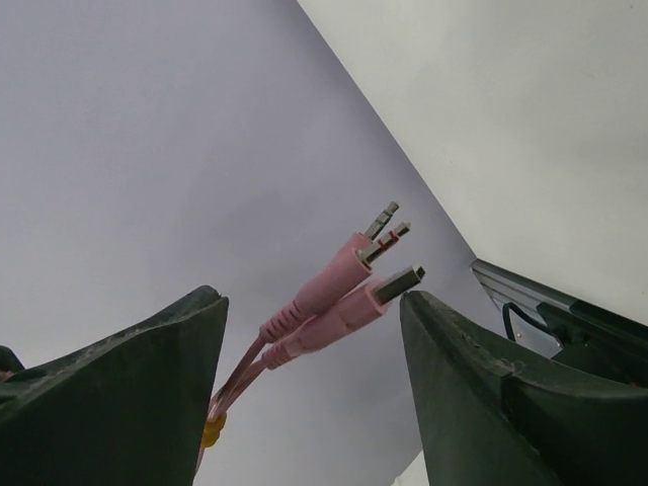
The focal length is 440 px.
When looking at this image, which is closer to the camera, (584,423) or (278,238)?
(584,423)

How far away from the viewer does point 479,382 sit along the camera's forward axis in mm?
80

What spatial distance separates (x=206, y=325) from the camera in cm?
12.6

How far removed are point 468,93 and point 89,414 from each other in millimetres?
327

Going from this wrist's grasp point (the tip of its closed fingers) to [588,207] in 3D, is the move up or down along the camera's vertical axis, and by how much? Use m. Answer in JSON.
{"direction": "up", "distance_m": 0.040}

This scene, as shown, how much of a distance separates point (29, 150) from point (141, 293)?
0.848 feet

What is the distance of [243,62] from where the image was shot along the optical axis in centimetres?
62.2

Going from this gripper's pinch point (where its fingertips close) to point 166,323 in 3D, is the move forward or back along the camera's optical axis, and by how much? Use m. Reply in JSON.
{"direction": "back", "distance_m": 0.045}

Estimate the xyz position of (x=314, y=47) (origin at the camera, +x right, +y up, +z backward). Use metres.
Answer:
(-0.014, 0.282, -0.625)

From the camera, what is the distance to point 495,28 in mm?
243

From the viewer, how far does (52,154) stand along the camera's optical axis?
62.0 cm

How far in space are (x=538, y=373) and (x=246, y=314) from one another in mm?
613

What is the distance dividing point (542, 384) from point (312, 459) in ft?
2.323

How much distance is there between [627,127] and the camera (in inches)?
8.04

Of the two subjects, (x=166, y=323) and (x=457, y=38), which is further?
(x=457, y=38)

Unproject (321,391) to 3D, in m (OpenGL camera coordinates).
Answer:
(-0.004, -0.232, -0.685)

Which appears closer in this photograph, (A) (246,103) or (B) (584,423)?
(B) (584,423)

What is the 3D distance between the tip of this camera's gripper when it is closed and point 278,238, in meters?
0.509

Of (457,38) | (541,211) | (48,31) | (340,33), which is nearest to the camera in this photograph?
(457,38)

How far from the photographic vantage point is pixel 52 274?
2.097ft

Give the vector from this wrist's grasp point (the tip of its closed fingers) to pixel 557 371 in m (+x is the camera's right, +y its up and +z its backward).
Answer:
(0.046, -0.005, 0.071)

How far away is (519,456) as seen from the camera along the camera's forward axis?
64 millimetres

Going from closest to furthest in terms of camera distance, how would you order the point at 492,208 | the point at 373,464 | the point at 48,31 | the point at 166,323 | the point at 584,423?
1. the point at 584,423
2. the point at 166,323
3. the point at 492,208
4. the point at 48,31
5. the point at 373,464

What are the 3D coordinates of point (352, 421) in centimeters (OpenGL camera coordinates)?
(4.6, -28.4, -69.4)

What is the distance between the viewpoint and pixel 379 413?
69.6 centimetres

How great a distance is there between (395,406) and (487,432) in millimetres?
666

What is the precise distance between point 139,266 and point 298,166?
0.279 m
